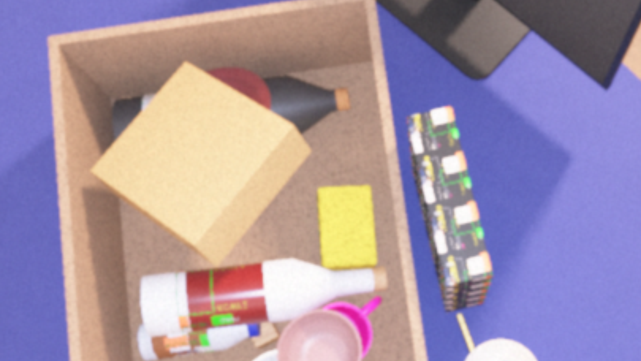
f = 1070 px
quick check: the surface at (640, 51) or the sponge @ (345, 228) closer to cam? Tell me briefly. Pretty sure it's the sponge @ (345, 228).
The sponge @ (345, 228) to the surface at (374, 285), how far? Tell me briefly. Looks like 0.10 m.
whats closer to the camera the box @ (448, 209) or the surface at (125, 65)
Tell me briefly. Looks like the box @ (448, 209).
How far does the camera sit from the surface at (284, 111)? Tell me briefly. I'd estimate 1.42 m.
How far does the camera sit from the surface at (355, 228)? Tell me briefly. The depth is 1.41 m.
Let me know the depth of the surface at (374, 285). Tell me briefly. Maybe 1.35 m.
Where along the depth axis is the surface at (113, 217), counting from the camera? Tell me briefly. Approximately 1.46 m.
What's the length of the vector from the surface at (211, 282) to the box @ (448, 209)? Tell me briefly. About 0.32 m.
